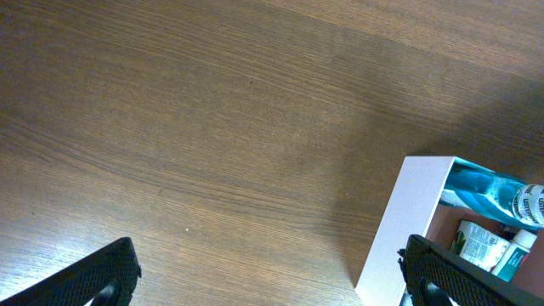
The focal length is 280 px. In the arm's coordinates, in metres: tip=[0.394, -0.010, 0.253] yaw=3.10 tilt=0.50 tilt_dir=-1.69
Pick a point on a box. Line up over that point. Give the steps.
Box: at (414, 215)
Where the gripper would land: (263, 188)
Error right in the picture ≈ 0.163 m
Error up in the picture ≈ -0.022 m
Picture right, in the arm's axes = (cos(yaw), sin(yaw)) = (cos(3.10), sin(3.10)) = (-0.999, 0.042)
Picture up, in the arm's axes = (-sin(yaw), cos(yaw)) = (-0.042, -0.999)
Move = error right × picture right + error up × picture up = 0.163 × (-0.999, 0.042) + (-0.022) × (-0.042, -0.999) = (-0.162, 0.029) m
Goal = tip + move = (0.394, -0.010) + (-0.162, 0.029) = (0.232, 0.019) m
Length of the move = √((-0.162)² + 0.029²) = 0.165 m
Lined up already (within 0.02 m)? 0.165 ≥ 0.02, so no
